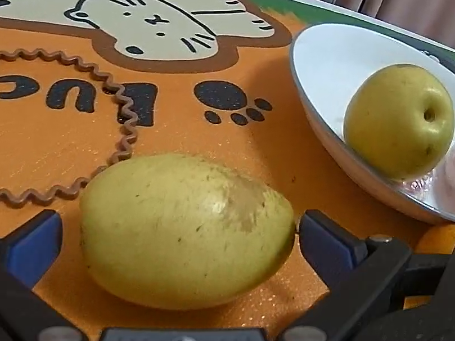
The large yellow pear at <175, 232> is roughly 0.053 m across.
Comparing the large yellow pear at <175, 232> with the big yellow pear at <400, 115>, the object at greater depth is the big yellow pear.
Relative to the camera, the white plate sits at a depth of 0.307 m.
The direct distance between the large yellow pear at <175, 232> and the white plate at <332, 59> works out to 0.229 m.
